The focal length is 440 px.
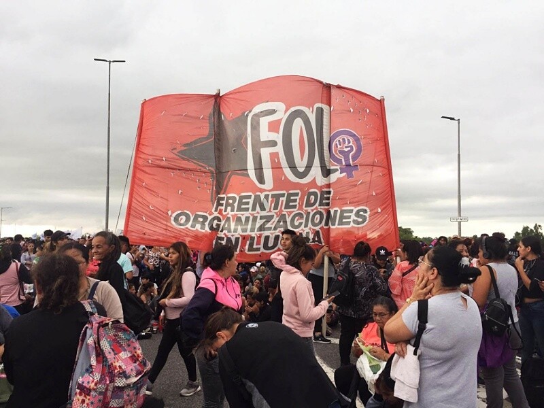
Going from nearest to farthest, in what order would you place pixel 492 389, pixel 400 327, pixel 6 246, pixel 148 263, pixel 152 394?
pixel 400 327 → pixel 492 389 → pixel 152 394 → pixel 6 246 → pixel 148 263

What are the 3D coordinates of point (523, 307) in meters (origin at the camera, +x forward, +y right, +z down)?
(5.48, 3.14, 1.30)

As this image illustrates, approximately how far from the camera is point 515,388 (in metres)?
3.79

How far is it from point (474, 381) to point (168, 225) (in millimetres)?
5140

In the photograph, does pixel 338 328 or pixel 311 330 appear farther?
pixel 338 328

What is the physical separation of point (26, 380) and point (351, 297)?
138 inches

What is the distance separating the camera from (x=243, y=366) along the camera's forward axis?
6.85 ft

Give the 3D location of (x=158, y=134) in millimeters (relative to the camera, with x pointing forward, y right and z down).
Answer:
(6949, -1792, -1092)

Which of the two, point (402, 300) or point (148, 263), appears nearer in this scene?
point (402, 300)

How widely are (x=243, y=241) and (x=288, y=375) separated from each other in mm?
4612

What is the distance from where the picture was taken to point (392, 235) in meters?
6.67

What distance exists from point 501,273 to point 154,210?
4826mm

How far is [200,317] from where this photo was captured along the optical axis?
3.45 metres

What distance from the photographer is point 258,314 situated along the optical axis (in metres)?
7.51

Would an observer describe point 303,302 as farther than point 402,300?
No

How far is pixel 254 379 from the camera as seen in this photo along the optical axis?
6.80 feet

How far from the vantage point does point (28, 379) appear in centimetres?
236

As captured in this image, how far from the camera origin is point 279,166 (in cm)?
674

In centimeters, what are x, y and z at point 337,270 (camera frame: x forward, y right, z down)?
(521, 78, 79)

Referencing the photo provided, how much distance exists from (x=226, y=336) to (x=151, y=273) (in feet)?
32.8

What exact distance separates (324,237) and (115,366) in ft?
15.1

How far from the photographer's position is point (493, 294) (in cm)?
393

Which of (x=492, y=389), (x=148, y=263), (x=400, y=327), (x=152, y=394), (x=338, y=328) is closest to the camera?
(x=400, y=327)
